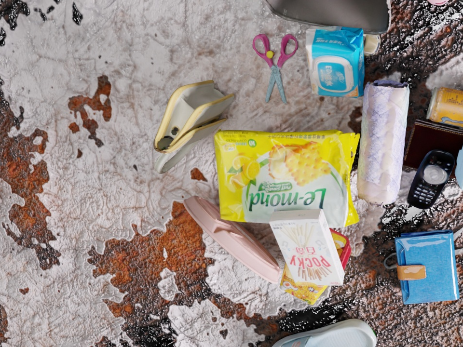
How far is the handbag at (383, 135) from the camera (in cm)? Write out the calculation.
Edge pixels: (387, 80), (378, 205)
Real size across the view ≈ 20.8 cm
Size in the image = √((387 − 378)² + (205 − 80)²) = 125 px
Focal length ≈ 440 px
Distance from the camera = focal length × real size ÷ size in the image = 440 × 20.8 ÷ 125 = 73.2 cm
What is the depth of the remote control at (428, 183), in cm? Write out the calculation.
Edge pixels: (443, 150), (417, 207)
Real size across the view ≈ 11.0 cm
Size in the image = √((443 − 417)² + (207 − 150)²) = 63 px
Distance from the camera = focal length × real size ÷ size in the image = 440 × 11.0 ÷ 63 = 76.8 cm
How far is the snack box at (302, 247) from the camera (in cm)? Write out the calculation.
Edge pixels: (294, 210), (319, 285)
Real size across the view ≈ 12.9 cm
Size in the image = √((319 − 294)² + (285 − 210)²) = 79 px
Distance from the camera = focal length × real size ÷ size in the image = 440 × 12.9 ÷ 79 = 71.8 cm
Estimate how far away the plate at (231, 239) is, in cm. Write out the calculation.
Edge pixels: (184, 199), (279, 280)
Real size across the view ≈ 23.1 cm
Size in the image = √((279 − 184)² + (280 − 199)²) = 125 px
Distance from the camera = focal length × real size ÷ size in the image = 440 × 23.1 ÷ 125 = 81.3 cm
